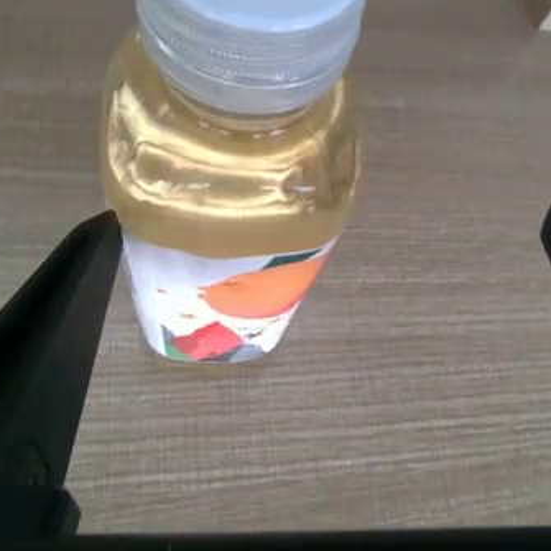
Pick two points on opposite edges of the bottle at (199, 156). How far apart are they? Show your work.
True size ≈ 5.8 cm
Edges: (102, 151), (358, 165)
Size in the image = sqrt((358 - 102)^2 + (165 - 151)^2) = 256 px
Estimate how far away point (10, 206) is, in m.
0.253
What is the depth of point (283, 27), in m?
0.082
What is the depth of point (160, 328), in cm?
18.2
